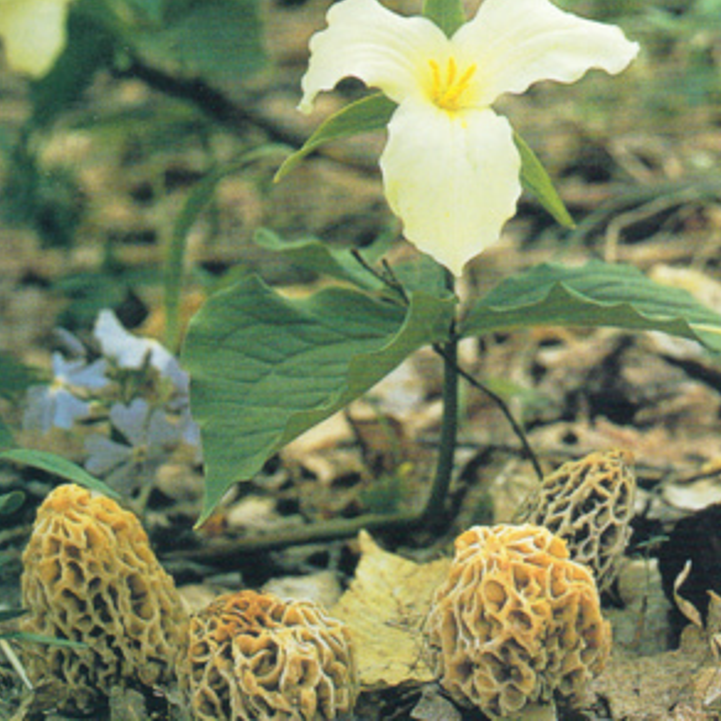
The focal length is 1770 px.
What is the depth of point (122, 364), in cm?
54.6
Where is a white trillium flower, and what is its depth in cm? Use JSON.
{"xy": [458, 102], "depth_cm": 46.0}
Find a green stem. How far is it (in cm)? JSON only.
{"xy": [445, 433], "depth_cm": 52.0}
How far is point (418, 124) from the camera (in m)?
0.446
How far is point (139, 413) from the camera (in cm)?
53.2
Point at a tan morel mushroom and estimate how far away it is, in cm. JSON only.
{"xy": [97, 601], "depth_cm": 45.1}
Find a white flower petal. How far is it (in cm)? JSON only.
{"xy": [534, 43], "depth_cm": 46.1}
